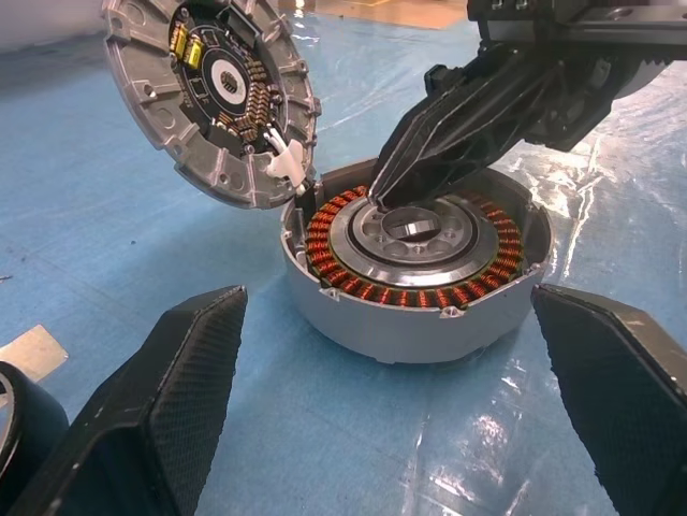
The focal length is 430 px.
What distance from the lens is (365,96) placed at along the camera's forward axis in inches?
14.00

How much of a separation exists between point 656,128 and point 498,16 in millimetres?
263

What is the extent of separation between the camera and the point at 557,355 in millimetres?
93

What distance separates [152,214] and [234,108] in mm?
102

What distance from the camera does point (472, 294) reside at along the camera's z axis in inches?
5.11

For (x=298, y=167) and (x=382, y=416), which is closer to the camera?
(x=382, y=416)

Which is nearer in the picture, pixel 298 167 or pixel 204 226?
pixel 298 167

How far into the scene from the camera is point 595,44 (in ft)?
0.395

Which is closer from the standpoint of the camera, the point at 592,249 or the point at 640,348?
the point at 640,348

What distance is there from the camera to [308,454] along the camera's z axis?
0.413 feet

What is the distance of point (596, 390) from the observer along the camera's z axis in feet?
0.254

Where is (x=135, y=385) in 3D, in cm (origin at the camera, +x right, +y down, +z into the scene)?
(-3.1, 1.8, 6.2)

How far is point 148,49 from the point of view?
11.4 cm

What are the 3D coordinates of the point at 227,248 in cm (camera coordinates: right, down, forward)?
(-5.5, -0.6, 19.7)

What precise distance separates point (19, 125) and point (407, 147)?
336mm

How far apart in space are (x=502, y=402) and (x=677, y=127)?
0.311 m

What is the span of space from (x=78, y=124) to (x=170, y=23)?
25.3 cm

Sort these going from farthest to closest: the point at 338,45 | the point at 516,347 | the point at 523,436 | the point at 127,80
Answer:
1. the point at 338,45
2. the point at 516,347
3. the point at 523,436
4. the point at 127,80

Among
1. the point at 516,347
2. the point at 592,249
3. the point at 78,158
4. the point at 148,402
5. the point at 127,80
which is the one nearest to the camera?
the point at 148,402

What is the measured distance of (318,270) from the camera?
141mm

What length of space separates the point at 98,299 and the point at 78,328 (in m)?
0.016

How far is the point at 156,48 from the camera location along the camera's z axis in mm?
116

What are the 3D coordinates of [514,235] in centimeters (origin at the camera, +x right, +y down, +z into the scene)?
(6.1, -0.9, 15.1)
